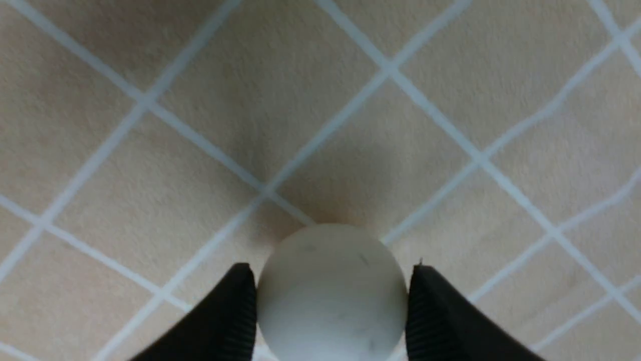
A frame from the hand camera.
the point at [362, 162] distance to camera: 5in
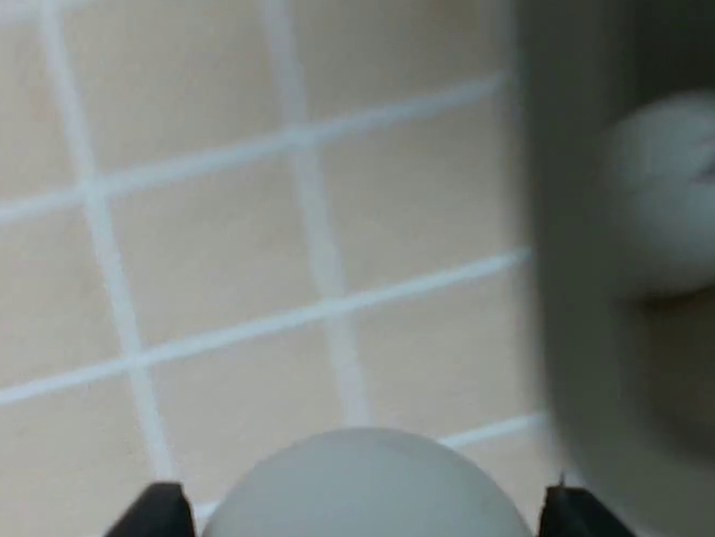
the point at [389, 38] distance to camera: 9in
